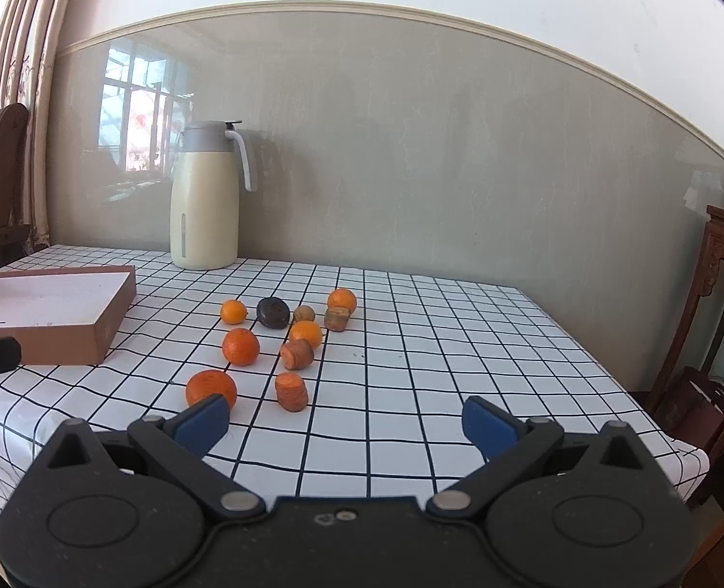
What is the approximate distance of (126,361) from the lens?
0.318 m

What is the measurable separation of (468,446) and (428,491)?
0.066m

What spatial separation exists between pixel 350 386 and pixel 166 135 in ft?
2.243

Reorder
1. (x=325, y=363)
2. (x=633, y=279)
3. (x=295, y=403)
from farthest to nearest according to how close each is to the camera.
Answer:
(x=633, y=279) > (x=325, y=363) > (x=295, y=403)

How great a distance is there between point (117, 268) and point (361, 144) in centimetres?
49.9

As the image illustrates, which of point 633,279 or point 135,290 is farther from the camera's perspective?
point 633,279

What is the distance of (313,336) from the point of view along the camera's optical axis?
38.5cm

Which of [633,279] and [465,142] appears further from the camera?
[633,279]

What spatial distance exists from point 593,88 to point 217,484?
3.137ft

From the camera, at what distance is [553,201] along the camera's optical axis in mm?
704

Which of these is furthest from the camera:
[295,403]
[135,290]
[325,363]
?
[135,290]

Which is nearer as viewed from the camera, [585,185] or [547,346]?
[547,346]

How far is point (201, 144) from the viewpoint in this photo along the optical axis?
0.545m

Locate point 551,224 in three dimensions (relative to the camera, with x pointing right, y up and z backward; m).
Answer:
(0.424, 0.160, -0.719)

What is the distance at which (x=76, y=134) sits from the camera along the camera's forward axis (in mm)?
634

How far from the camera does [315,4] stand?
568mm

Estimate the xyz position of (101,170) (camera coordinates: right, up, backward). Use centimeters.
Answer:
(-62.6, 31.2, -67.1)

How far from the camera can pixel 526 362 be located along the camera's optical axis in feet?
1.394

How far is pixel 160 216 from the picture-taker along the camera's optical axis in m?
0.712

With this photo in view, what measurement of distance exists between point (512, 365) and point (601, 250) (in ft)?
1.802

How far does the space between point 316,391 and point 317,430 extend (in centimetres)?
5.7

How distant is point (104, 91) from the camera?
23.85 inches

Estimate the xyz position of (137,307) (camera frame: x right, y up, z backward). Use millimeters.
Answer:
(-318, -15, -442)
